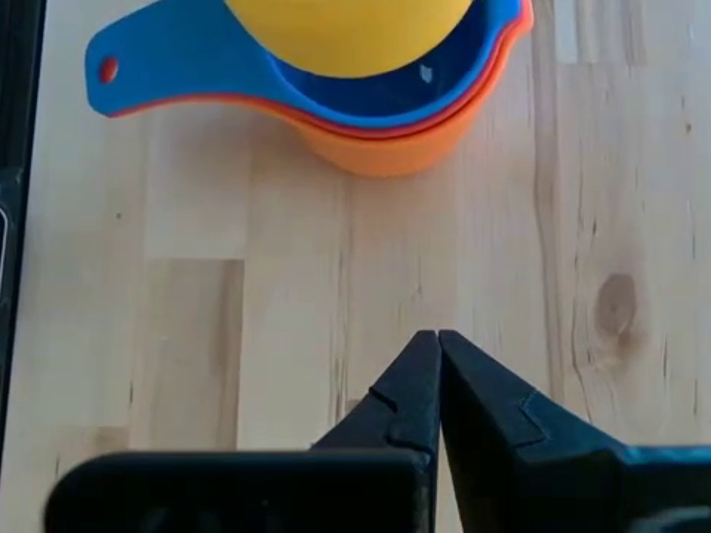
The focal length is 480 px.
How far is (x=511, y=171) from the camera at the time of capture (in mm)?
202

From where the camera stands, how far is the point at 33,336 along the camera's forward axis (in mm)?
211

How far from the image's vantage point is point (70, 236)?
215 millimetres

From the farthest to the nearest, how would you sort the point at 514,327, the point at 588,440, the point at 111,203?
the point at 111,203
the point at 514,327
the point at 588,440

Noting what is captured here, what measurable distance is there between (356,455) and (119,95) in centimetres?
16.4

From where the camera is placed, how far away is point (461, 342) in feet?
0.321

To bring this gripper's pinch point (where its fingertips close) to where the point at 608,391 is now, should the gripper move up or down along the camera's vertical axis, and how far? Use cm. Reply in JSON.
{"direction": "down", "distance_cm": 3.2}

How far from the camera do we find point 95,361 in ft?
0.682

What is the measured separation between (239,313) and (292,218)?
0.045m

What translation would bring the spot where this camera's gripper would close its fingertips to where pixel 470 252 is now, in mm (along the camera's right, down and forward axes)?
(28, -25, 92)

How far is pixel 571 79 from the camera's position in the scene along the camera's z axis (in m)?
0.205

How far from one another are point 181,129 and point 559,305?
178 millimetres

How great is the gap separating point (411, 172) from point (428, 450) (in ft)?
0.527

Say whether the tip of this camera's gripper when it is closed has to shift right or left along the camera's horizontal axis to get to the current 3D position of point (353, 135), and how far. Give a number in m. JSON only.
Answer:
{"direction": "left", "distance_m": 0.021}

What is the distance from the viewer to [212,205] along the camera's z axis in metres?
0.212

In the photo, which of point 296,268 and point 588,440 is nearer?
point 588,440

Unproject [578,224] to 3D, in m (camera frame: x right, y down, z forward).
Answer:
(0.095, -0.018, 0.197)

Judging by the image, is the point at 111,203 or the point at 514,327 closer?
the point at 514,327

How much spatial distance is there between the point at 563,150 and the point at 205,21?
0.481ft

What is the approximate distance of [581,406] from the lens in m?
0.189

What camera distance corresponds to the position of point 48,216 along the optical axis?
8.53 inches

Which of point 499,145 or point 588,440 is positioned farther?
point 499,145

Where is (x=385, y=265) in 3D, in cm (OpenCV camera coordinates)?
(1.3, 0.0, 20.2)

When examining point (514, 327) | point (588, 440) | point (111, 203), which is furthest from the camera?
point (111, 203)

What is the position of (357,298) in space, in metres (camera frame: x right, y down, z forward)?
(0.001, 0.013, 0.202)

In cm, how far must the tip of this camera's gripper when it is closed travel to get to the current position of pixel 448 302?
9.3

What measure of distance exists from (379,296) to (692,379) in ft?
0.438
